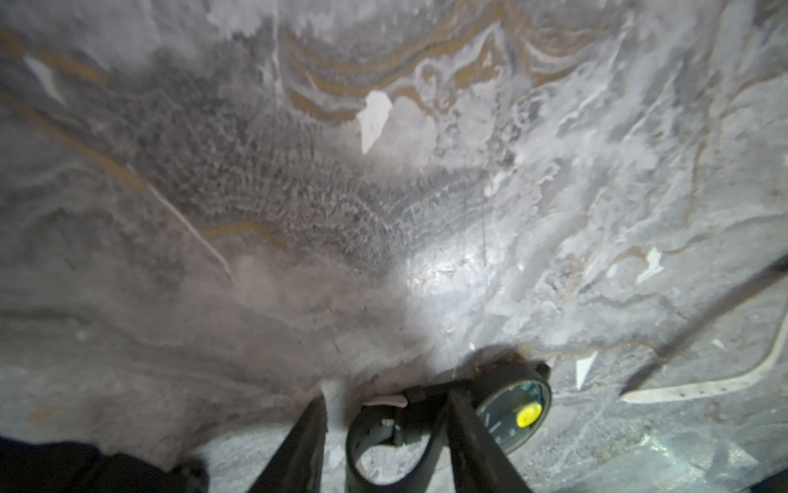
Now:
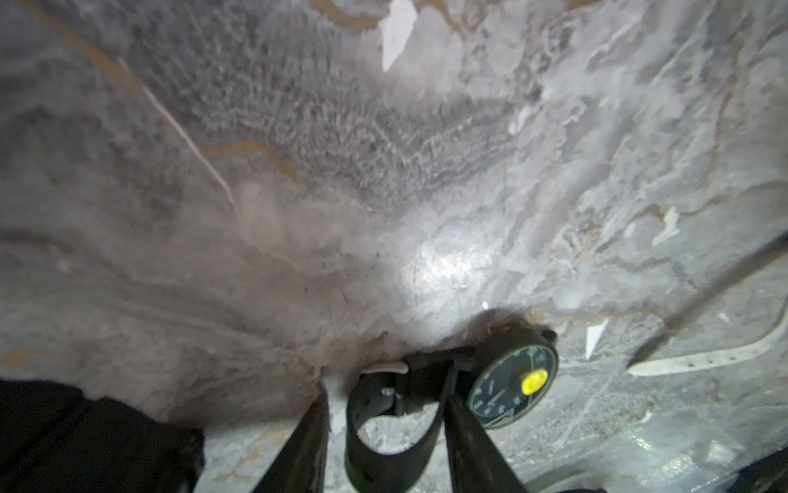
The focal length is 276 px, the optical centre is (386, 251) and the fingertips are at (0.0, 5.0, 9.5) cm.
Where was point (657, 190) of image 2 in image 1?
[637, 233]
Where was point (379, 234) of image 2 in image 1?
[366, 291]
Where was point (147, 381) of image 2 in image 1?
[156, 429]
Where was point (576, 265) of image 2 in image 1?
[560, 305]
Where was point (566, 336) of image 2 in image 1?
[555, 369]
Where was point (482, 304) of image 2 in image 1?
[468, 346]
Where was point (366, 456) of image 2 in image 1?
[363, 487]
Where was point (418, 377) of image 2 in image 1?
[414, 411]
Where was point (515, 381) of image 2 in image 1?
[510, 415]
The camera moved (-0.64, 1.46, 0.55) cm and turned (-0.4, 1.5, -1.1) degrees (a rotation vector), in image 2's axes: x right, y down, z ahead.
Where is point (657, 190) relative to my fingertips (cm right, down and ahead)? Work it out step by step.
Match in image 1: (637, 233)
Lens distortion: small
Corrected for the turn = (637, 233) rotated by (0.4, -1.5, 1.1) degrees = (625, 236)
Shift in y = 236 - 190 = 46 px
Pixels from centre = 236 - 251 = -15 px
Depth = (focal length · move down - pixels from centre · move ahead) / shift = (276 · 1.46 - (-15) · 0.55) / 46 = (402.96 - (-8.25)) / 46 = 411.21 / 46 = 8.9 cm
Right of the camera = (x - centre x) · depth / focal length = (657 - 386) · 8.9 / 276 = 8.7 cm
Down from the camera = (y - centre y) · depth / focal length = (190 - 251) · 8.9 / 276 = -2.0 cm
From the fingertips = (right, down, depth) - fingertips = (8.7, -2.0, 8.9) - (0.0, 5.0, 9.5) = (8.7, -7.0, -0.6) cm
If I closed now, would that point be between the fingertips? no
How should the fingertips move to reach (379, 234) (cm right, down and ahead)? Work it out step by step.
Match in image 1: (366, 291)
Lens distortion: small, but non-square pixels can throw off triangulation
Depth ≈ 7.6 cm
Right of the camera = (x - centre x) · depth / focal length = (379 - 386) · 7.6 / 276 = -0.2 cm
Down from the camera = (y - centre y) · depth / focal length = (234 - 251) · 7.6 / 276 = -0.5 cm
From the fingertips = (right, down, depth) - fingertips = (-0.2, -0.5, 7.6) - (0.0, 5.0, 9.5) = (-0.2, -5.5, -1.9) cm
If I closed now, would that point be between the fingertips? no
